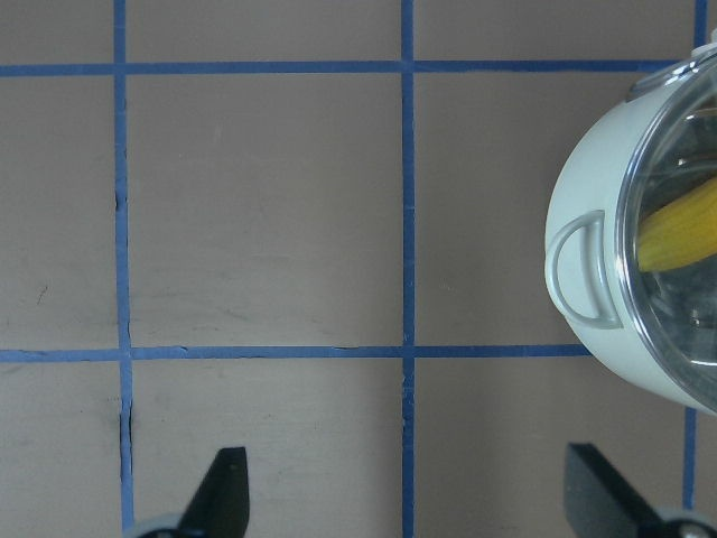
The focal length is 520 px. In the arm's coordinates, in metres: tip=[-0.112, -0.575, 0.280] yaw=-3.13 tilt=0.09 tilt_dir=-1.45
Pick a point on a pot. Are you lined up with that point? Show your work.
Pot: at (635, 189)
Where the gripper would land: (380, 333)
Offset right in the image ~ 0.145 m
Offset up in the image ~ 0.101 m
Image right, in the arm's axes = (cos(yaw), sin(yaw)) = (cos(-3.13), sin(-3.13)) = (-1.000, -0.012)
Image up, in the arm's axes = (-sin(yaw), cos(yaw)) = (0.012, -1.000)
Move = offset right * image right + offset up * image up = 0.145 * (-1.000, -0.012) + 0.101 * (0.012, -1.000) = (-0.144, -0.103) m
Target = tip + move = (-0.112, -0.575) + (-0.144, -0.103) = (-0.256, -0.678) m
Distance to move = sqrt((-0.144)**2 + (-0.103)**2) = 0.177 m
Lined up (within 0.02 m)? 0.177 >= 0.02, so no
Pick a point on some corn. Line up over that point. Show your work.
Corn: at (678, 235)
Where the gripper would land: (380, 333)
Offset right in the image ~ 0.200 m
Offset up in the image ~ 0.077 m
Image right, in the arm's axes = (cos(yaw), sin(yaw)) = (cos(-3.13), sin(-3.13)) = (-1.000, -0.012)
Image up, in the arm's axes = (-sin(yaw), cos(yaw)) = (0.012, -1.000)
Move = offset right * image right + offset up * image up = 0.200 * (-1.000, -0.012) + 0.077 * (0.012, -1.000) = (-0.199, -0.079) m
Target = tip + move = (-0.112, -0.575) + (-0.199, -0.079) = (-0.311, -0.654) m
Distance to move = sqrt((-0.199)**2 + (-0.079)**2) = 0.214 m
Already lined up (within 0.02 m)? 0.214 >= 0.02, so no
